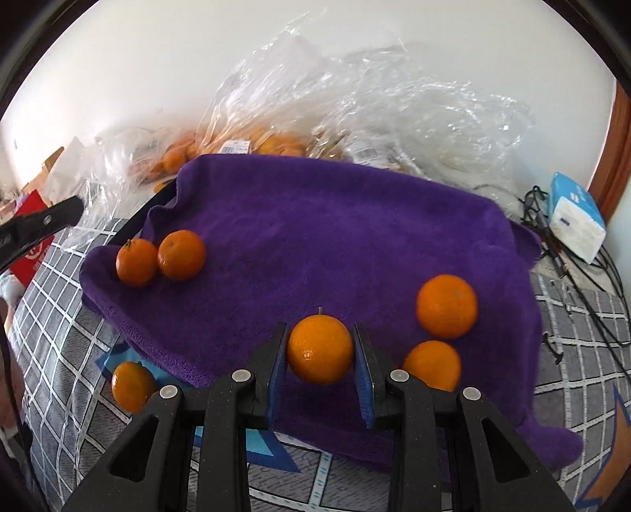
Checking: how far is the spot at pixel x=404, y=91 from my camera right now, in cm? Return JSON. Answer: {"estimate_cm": 21.9}
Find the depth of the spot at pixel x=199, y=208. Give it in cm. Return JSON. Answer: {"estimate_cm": 22.9}
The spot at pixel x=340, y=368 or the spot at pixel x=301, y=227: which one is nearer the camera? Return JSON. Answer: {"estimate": "spot at pixel x=340, y=368"}
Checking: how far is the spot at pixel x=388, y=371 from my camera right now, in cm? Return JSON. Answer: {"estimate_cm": 8.0}
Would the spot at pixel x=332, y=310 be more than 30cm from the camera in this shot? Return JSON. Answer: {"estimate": false}
